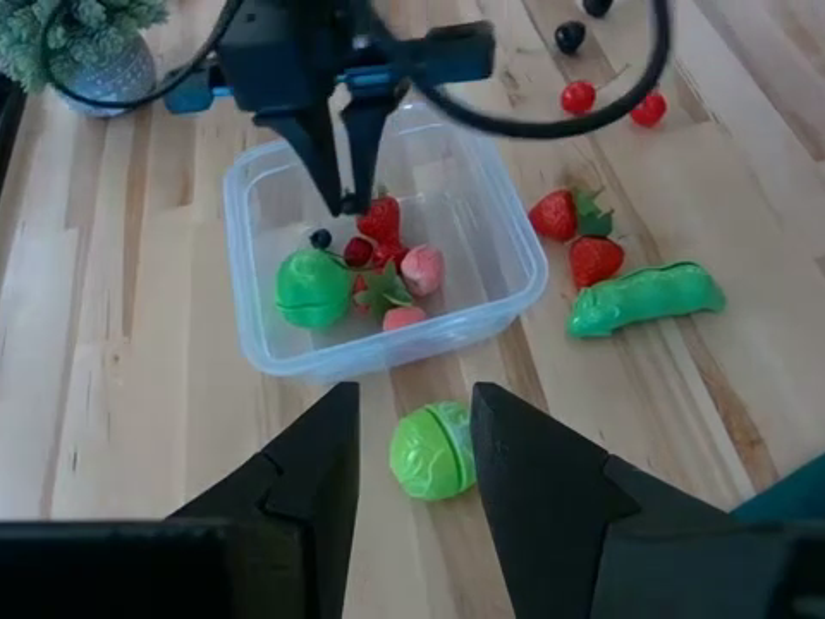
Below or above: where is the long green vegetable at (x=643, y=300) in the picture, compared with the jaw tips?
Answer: Above.
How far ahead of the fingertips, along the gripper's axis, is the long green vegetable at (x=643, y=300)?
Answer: 210 mm.
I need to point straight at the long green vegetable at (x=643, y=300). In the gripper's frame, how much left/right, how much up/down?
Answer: Right: 145 mm; down: 46 mm.
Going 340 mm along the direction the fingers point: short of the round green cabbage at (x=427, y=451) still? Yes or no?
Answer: No.
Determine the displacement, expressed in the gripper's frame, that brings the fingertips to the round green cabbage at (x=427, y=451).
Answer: Right: 16 mm; down: 111 mm; forward: 153 mm.
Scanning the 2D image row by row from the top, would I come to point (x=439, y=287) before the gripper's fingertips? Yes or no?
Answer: Yes.
